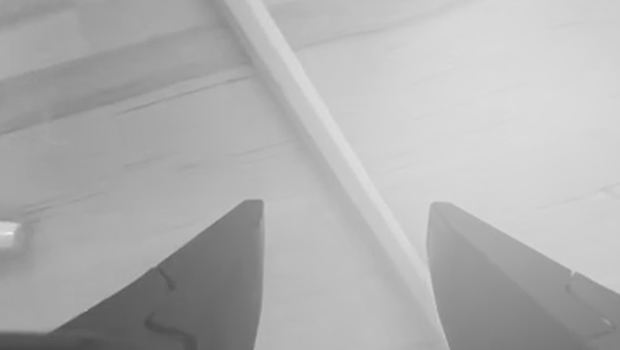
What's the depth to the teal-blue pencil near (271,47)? 0.104 m
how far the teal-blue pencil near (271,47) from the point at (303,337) 0.070 m
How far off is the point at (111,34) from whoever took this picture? 0.102 m
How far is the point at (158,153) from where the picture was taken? 0.112 m
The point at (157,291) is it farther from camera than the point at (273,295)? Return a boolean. false
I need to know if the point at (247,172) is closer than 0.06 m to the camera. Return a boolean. false
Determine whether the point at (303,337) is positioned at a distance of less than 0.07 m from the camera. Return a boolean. false
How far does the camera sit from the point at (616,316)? 0.065 m
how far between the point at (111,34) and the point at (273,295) 0.067 m
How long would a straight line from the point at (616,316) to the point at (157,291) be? 0.055 m
